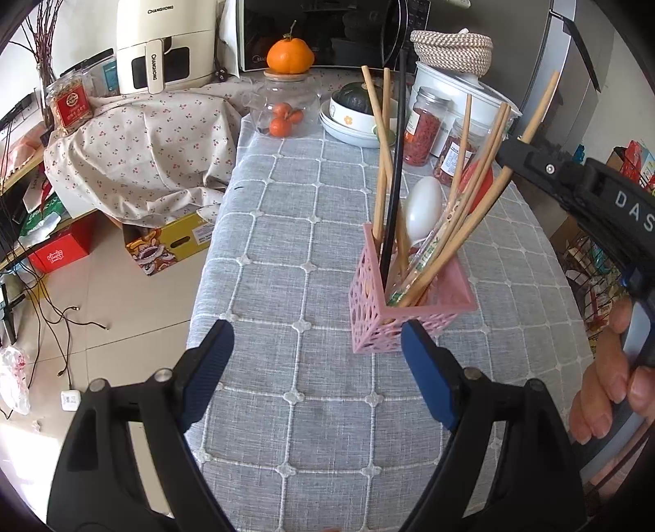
So how far away from us is the white spoon in this picture? [centimeters] Number only. Write 'skip' for anything that's not in the picture.
17.4
